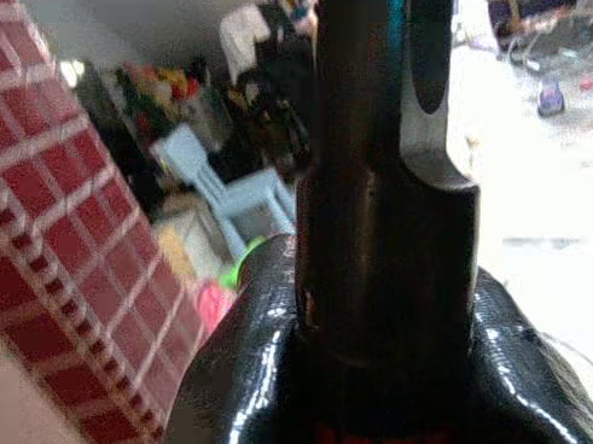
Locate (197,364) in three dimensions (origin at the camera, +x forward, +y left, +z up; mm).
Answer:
(63, 12, -18)

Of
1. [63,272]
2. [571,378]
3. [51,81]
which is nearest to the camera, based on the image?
[571,378]

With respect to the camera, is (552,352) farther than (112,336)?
No

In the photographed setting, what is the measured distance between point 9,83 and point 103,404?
278mm

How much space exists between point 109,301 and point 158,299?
0.085 m

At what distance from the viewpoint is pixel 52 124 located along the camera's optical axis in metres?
0.454

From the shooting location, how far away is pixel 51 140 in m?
0.444

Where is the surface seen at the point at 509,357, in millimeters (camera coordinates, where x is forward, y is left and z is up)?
(57, -26, -16)

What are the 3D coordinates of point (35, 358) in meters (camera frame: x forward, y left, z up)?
(0.417, 0.214, -0.113)

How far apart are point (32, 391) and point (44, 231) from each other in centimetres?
15.1

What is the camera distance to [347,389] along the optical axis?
0.190 feet

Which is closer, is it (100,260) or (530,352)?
(530,352)

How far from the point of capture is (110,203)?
19.55 inches

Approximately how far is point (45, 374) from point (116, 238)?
133 mm

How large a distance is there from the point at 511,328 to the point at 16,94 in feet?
1.502

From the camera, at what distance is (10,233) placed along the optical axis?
1.221ft

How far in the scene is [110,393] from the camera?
426 mm

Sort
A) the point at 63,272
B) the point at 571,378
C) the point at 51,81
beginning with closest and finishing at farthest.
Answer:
the point at 571,378, the point at 63,272, the point at 51,81

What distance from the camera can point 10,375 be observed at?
0.431 meters

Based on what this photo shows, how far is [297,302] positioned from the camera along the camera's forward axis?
62 millimetres

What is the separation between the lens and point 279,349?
6.0 cm

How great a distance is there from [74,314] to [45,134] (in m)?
0.159

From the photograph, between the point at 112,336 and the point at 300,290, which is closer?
the point at 300,290
